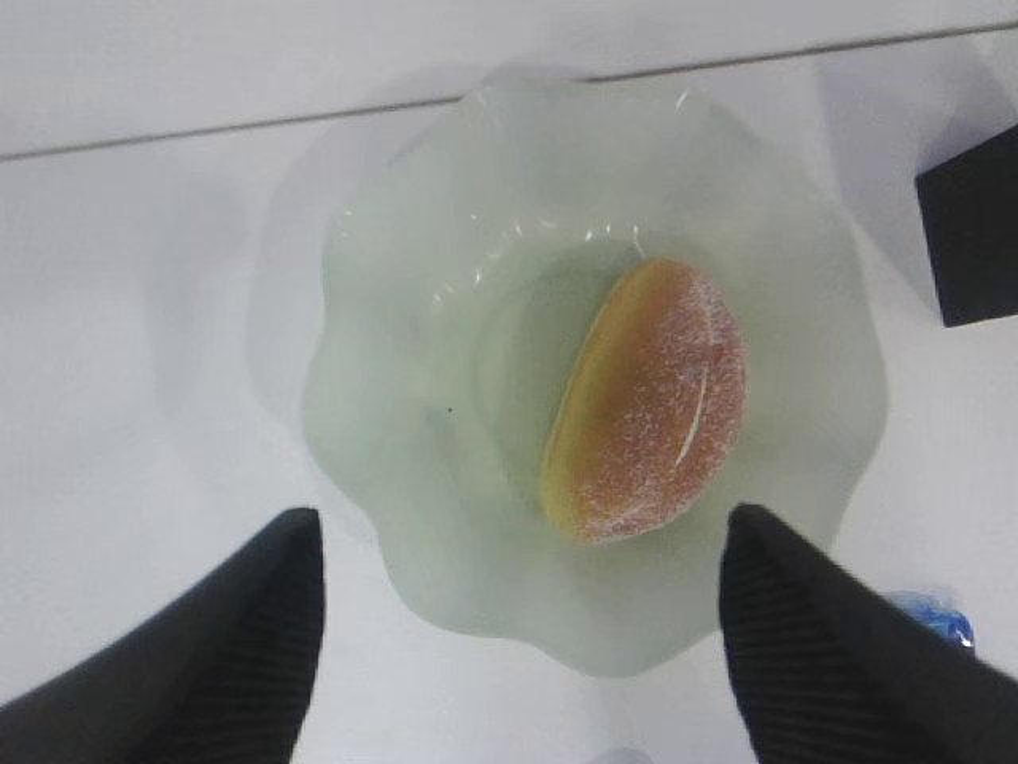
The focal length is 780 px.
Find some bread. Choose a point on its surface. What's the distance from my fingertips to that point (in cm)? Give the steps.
Where the fingertips would meet: pixel (524, 562), depth ≈ 12.0 cm
Bread: pixel (651, 400), depth ≈ 27.2 cm
Ahead = object depth - fingertip depth = 27.2 - 12.0 = 15.2 cm
Right of the fingertips ≈ 4.7 cm
Down from the fingertips ≈ -1.6 cm
Total distance = sqrt(ahead^2 + right^2 + down^2) = sqrt(15.2^2 + 4.7^2 + (-1.6)^2) = 16.0 cm
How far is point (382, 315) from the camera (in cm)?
29.9
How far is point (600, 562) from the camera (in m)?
0.331
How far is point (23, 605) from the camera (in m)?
0.309
